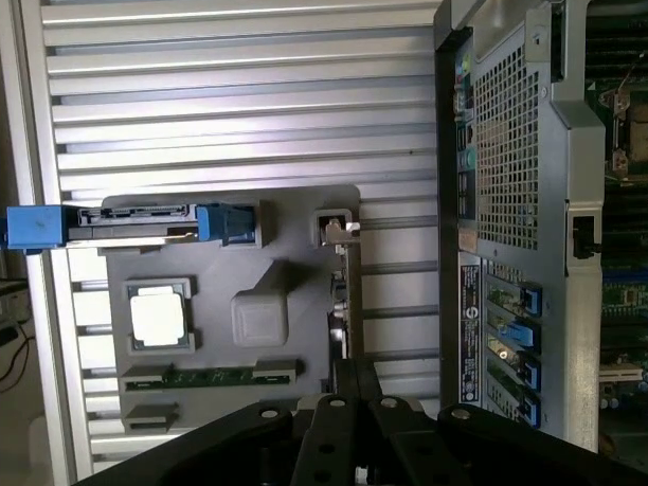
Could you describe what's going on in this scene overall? A black gripper reaches in from the bottom edge over a ribbed, light metallic surface. A grey tray on it holds several computer parts, including a square chip and a green circuit board. To the right is an open metal computer case, with green circuitry visible at the far edge.
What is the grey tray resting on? The grey tray is resting on a ribbed, light-coloured metallic surface.
Check whether the distance from the camera to the spot at pixel [393, 153] exceeds 200 mm. yes
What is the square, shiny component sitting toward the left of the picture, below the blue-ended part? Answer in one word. CPU
How far is the spot at pixel [632, 275] located from the point at [341, 287]? No need to be exact. Close to 249 mm.
Depth reading at the spot at pixel [255, 291]? No need to be exact. It's 228 mm away.
Which is the far one, the spot at pixel [632, 275] or the point at [341, 287]? The spot at pixel [632, 275].
